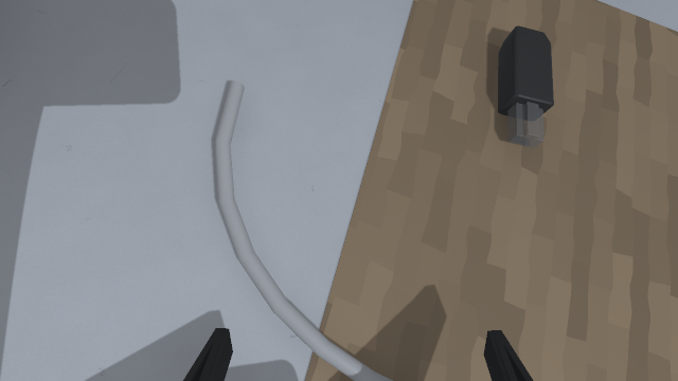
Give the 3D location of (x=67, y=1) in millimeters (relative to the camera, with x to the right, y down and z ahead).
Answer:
(-102, -71, 174)

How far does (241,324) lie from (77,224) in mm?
61

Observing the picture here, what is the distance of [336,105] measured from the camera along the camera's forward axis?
181 millimetres

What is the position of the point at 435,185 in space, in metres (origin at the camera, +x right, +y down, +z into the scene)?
(0.037, -0.002, 0.176)

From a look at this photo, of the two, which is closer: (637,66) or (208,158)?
(208,158)

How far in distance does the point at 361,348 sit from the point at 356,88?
0.10m

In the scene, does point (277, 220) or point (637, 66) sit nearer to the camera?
point (277, 220)

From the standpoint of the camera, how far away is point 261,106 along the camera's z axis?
17.4 centimetres

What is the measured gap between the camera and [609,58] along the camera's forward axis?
0.22m

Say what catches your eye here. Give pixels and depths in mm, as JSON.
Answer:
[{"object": "plug", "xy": [524, 85], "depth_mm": 183}]

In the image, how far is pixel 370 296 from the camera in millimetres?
156

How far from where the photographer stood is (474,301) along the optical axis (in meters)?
0.16

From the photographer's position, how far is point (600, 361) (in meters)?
0.16

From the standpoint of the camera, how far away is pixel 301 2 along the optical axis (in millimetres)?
196

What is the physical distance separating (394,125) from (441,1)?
0.234ft

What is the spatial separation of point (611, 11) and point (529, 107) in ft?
0.32

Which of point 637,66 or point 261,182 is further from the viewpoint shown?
point 637,66

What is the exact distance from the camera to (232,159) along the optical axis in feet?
0.54
